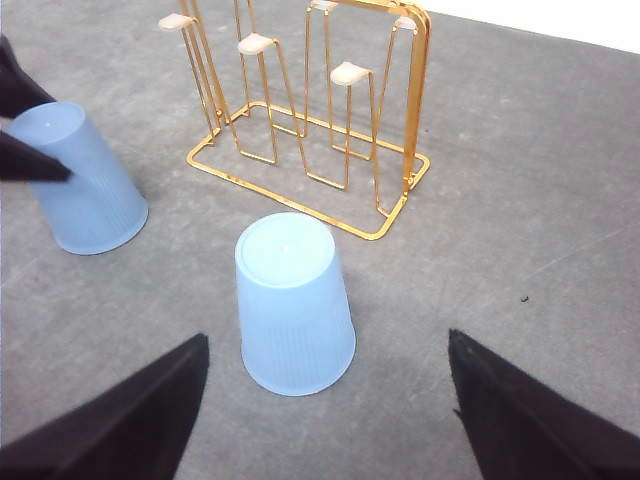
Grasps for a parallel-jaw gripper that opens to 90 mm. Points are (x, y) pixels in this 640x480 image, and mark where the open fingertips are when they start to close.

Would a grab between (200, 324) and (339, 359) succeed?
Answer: No

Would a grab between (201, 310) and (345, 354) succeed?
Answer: No

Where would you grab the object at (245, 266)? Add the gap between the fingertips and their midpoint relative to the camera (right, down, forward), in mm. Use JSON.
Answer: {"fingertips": [[221, 304], [359, 281]], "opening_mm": 83, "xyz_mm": [-22, 32, 272]}

